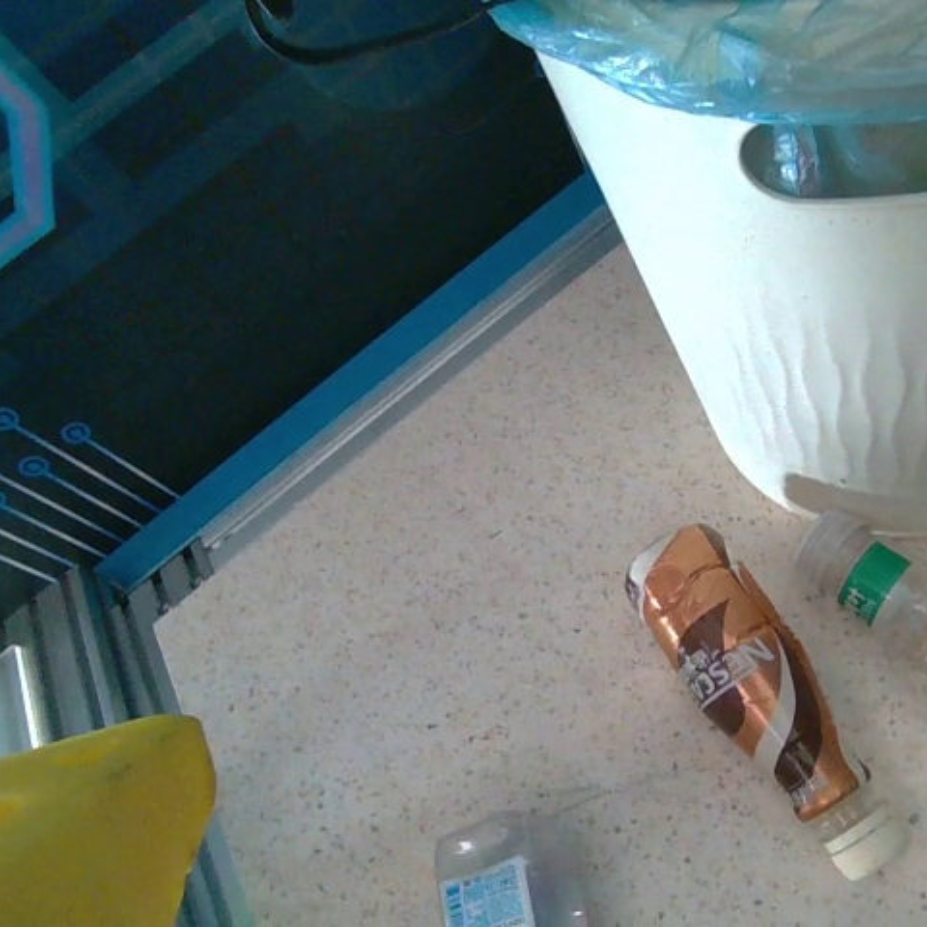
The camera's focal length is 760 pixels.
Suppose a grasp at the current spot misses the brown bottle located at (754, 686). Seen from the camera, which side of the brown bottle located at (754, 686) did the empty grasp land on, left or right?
left

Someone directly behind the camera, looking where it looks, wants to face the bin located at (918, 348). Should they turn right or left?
right

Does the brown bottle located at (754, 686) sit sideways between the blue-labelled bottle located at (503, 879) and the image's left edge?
no

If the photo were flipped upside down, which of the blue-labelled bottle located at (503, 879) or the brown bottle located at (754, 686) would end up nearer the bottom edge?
the brown bottle

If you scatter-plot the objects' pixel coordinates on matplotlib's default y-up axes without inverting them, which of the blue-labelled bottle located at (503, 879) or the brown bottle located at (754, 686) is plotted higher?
the blue-labelled bottle

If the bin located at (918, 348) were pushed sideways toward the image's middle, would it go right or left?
left

